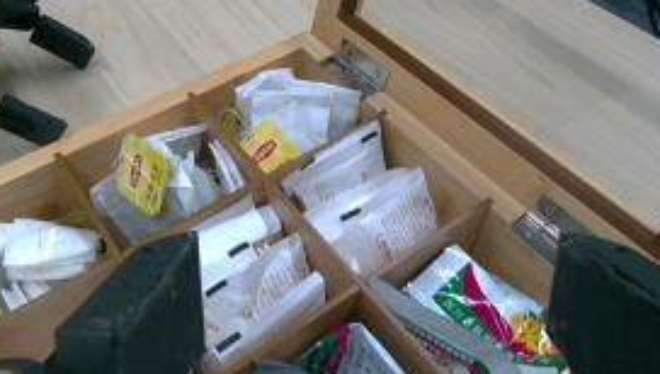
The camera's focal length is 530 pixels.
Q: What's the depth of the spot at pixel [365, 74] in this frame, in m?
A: Roughly 0.282 metres.
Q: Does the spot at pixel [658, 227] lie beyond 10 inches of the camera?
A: no
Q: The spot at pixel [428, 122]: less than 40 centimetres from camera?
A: yes
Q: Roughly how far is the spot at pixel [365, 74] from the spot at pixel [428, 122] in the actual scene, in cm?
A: Roughly 4.8 centimetres.
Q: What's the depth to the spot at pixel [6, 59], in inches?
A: Roughly 16.3 inches.
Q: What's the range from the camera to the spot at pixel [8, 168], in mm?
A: About 242 millimetres.
